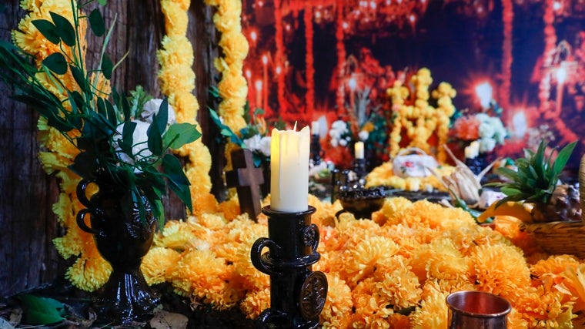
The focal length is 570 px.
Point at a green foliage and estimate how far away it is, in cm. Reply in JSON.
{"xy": [534, 175], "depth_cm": 96.9}
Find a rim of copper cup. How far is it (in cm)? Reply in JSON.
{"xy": [486, 295], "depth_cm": 70.3}
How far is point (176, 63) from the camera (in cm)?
125.9
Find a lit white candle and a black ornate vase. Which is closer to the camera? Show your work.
Lit white candle: pixel (289, 169), depth ≈ 73.9 cm
Black ornate vase: pixel (118, 250), depth ≈ 86.6 cm
Compare the depths: 73.9 < 86.6
Answer: lit white candle
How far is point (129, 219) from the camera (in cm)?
86.5
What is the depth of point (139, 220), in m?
0.87
